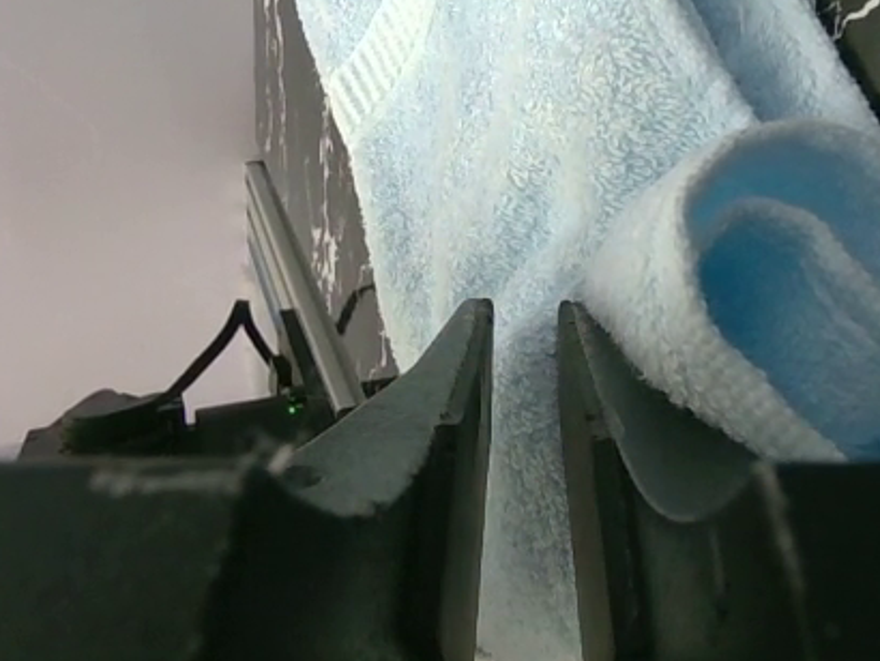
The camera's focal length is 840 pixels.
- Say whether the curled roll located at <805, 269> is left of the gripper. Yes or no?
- no
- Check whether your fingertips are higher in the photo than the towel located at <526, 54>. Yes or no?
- no
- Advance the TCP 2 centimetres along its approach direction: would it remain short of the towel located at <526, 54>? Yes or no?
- yes
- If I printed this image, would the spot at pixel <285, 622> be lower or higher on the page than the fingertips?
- lower
